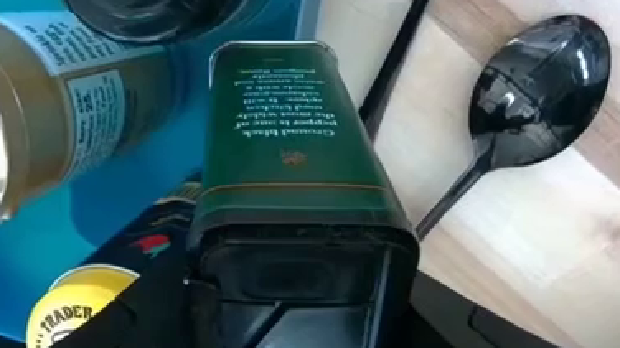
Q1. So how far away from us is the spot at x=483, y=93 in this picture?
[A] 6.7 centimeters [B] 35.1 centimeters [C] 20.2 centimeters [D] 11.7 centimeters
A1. C

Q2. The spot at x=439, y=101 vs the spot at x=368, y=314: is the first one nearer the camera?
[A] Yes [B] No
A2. B

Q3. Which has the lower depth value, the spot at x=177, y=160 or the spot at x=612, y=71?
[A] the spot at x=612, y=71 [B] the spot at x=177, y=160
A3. A

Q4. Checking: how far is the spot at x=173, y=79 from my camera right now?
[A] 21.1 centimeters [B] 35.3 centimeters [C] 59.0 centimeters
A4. A

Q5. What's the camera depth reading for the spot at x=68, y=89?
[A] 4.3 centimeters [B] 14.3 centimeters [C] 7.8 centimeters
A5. B

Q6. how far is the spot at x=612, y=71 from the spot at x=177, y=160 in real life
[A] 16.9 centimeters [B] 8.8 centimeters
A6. A

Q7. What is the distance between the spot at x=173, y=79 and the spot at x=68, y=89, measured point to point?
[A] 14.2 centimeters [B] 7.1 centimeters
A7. B

